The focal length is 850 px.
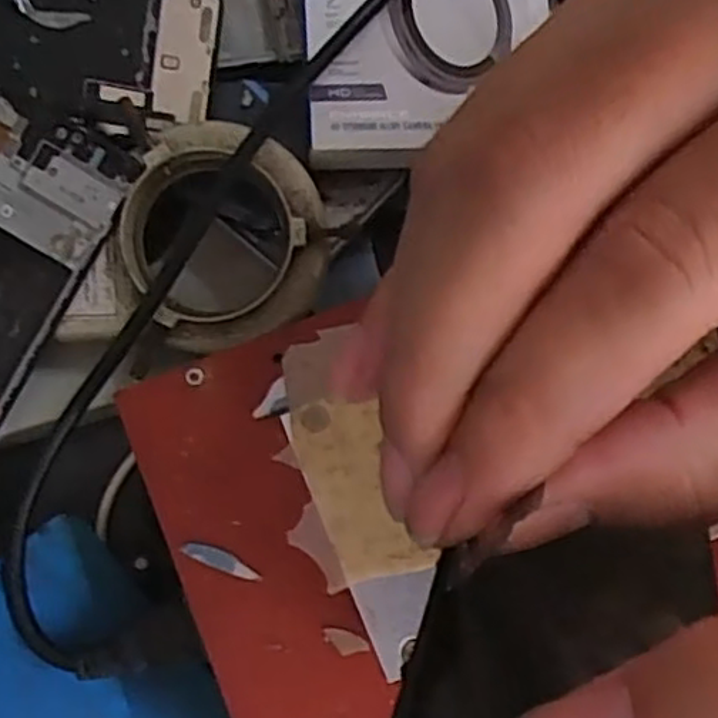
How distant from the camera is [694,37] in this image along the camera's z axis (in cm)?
11.5

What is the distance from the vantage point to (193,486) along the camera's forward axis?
0.960 ft

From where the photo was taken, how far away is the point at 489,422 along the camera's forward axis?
0.125 m

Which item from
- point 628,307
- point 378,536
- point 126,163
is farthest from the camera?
point 126,163

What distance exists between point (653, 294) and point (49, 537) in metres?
0.277

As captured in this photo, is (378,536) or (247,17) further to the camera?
(247,17)

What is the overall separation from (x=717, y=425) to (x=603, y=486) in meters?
0.019

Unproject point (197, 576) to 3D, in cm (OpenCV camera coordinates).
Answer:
(-5.5, 7.4, 28.6)

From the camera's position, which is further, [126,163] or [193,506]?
[126,163]

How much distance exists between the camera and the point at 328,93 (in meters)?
0.357

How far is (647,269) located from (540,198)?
0.055 feet

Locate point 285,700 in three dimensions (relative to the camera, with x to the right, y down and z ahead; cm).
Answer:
(-2.4, 11.3, 27.8)

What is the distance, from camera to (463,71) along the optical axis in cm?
36.4

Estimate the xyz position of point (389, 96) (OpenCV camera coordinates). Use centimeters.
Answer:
(1.3, -10.9, 35.9)

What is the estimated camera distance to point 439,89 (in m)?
0.359

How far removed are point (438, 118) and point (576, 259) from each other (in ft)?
0.835

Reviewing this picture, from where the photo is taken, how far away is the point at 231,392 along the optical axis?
0.989 ft

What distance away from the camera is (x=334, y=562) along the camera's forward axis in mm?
236

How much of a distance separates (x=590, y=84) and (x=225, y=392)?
0.207m

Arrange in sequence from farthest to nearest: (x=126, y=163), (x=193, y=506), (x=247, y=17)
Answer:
(x=247, y=17) > (x=126, y=163) > (x=193, y=506)

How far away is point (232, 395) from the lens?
0.301 meters

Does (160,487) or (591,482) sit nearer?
(591,482)
